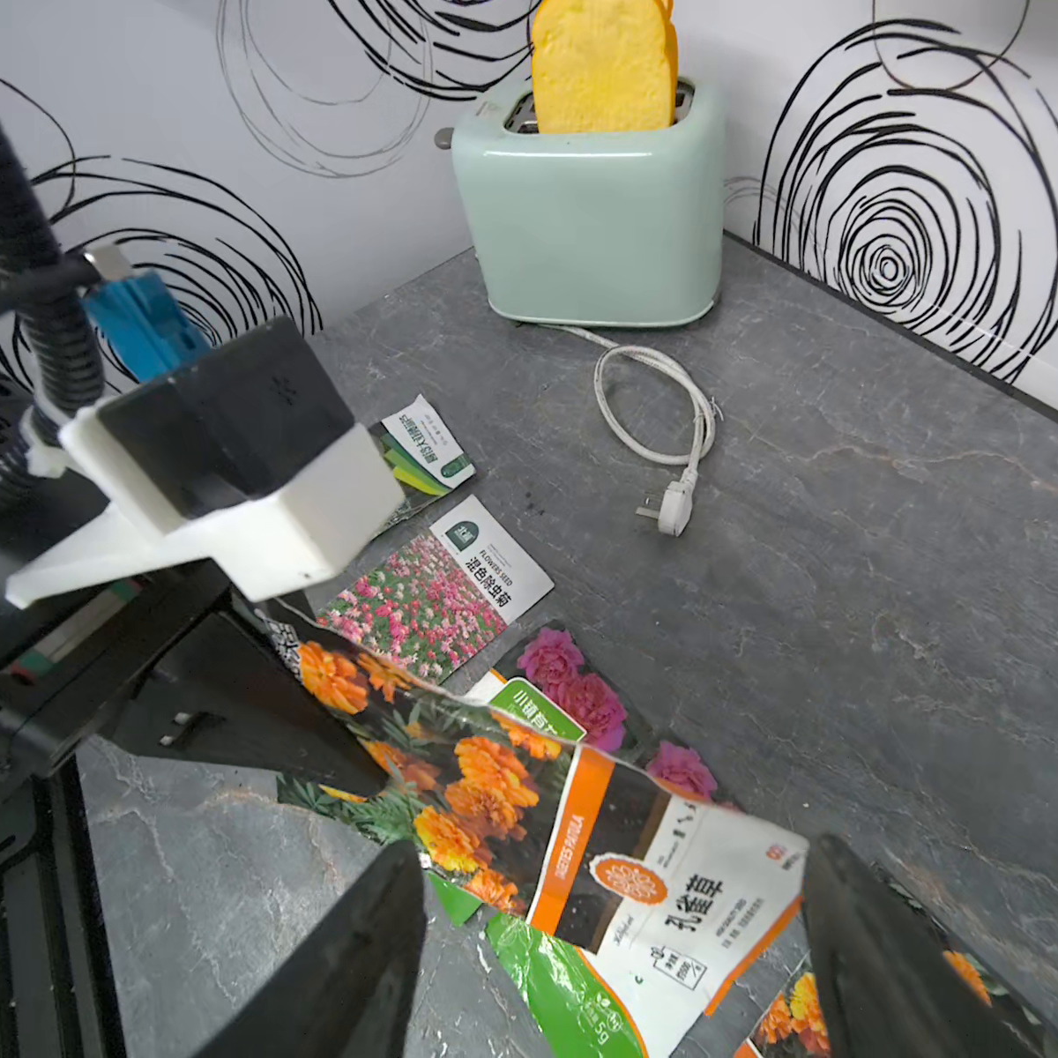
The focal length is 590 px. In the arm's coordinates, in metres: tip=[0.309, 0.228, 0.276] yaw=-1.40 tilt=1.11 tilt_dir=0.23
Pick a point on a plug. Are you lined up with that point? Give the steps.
Plug: pixel (671, 519)
Where the gripper would land if it went straight down: (655, 929)
Error right in the image: about 0.012 m
Error up in the image: about 0.242 m
Image right, in the arm's axes = (cos(yaw), sin(yaw)) = (cos(-1.40), sin(-1.40)) = (0.170, -0.985)
Image up, in the arm's axes = (-sin(yaw), cos(yaw)) = (0.985, 0.170)
Move = error right * image right + error up * image up = 0.012 * (0.170, -0.985) + 0.242 * (0.985, 0.170) = (0.240, 0.029) m
New position = tip + move = (0.309, 0.228) + (0.240, 0.029) = (0.549, 0.257) m
Length of the move = sqrt(0.240^2 + 0.029^2) = 0.242 m
Lined up (within 0.02 m)? 0.242 >= 0.02, so no
